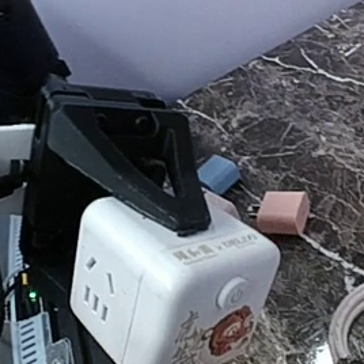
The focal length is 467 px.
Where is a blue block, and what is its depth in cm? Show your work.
Location: (220, 174)
Edges: (205, 160), (231, 186)
Size in the image = √((231 − 205)² + (186 − 160)²) = 37 px
Physical size ≈ 4.3 cm
Distance from the camera = focal length × physical size ÷ size in the image = 467 × 4.3 ÷ 37 = 54.3 cm
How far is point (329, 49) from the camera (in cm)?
67.2
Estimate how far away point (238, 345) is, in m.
0.172
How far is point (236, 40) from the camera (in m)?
0.786
